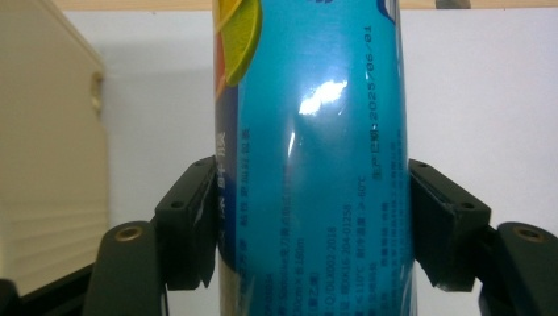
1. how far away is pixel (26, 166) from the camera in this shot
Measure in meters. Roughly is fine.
0.14 meters
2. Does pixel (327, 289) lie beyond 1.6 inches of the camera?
Yes
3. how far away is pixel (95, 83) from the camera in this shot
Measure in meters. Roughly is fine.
0.25 meters
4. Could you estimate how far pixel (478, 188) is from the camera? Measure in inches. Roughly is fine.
12 inches
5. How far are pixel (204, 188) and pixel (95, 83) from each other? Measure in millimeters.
228 millimeters
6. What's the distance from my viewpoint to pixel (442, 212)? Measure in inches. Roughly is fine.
3 inches
